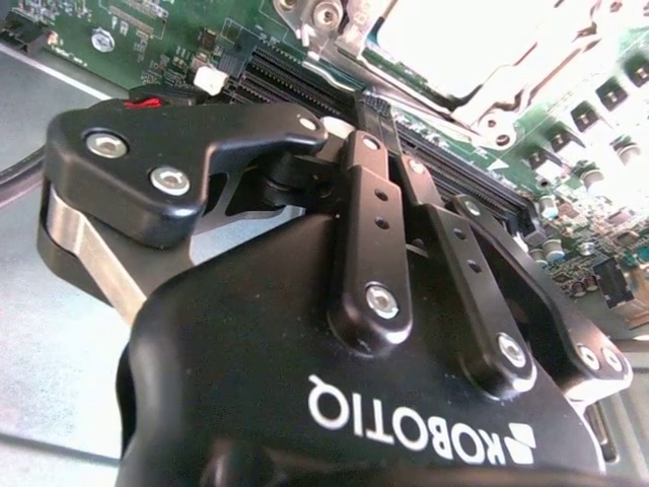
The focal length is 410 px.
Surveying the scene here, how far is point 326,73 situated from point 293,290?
10.2 centimetres

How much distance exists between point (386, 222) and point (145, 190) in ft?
0.150

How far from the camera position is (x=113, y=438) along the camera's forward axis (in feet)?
0.321

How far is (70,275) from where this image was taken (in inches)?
3.12

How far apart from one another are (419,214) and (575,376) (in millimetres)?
47

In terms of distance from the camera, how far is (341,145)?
112 mm

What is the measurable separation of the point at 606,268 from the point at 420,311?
0.180 metres

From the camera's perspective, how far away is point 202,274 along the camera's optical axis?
0.062 m

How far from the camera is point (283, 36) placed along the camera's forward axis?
13.6 cm

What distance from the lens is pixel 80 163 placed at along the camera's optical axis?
0.212 ft

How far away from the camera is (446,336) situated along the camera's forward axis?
72 millimetres

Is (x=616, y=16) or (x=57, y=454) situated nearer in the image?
(x=57, y=454)

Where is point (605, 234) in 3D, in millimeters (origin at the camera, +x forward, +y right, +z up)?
(190, 134, 4)

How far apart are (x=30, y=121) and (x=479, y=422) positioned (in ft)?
0.518

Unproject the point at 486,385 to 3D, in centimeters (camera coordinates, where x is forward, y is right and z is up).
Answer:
(6.5, 2.7, -2.3)

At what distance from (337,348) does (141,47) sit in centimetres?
13.8

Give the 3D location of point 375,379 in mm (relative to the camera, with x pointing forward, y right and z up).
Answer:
(59, 8, -20)

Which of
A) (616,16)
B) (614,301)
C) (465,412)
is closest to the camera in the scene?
(465,412)

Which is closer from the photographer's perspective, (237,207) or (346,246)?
(346,246)

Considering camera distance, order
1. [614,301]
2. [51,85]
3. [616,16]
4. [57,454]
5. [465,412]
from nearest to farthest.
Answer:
[465,412] < [57,454] < [616,16] < [51,85] < [614,301]

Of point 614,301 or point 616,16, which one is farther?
point 614,301

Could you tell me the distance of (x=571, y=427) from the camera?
69 mm

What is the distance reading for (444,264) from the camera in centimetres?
8.3
